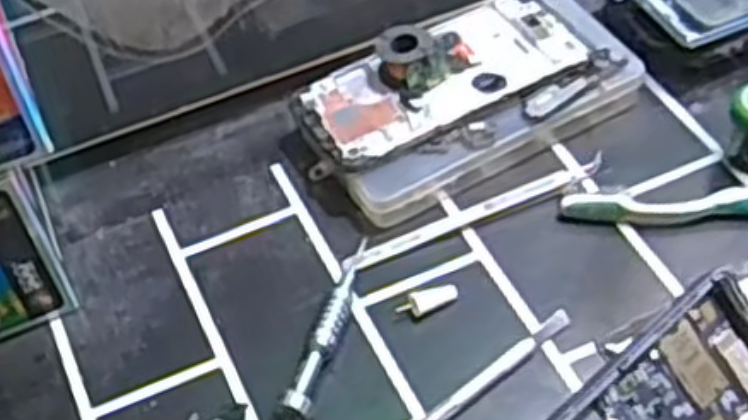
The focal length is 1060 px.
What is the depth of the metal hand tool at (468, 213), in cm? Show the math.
Opposite edges: (356, 263), (601, 165)
Physical span across the view: about 13.5 cm
Apparent span = sqrt((601 - 356)^2 + (263 - 165)^2) = 264 px
Depth = focal length * physical span / apparent span = 1060 * 13.5 / 264 = 54.2 cm
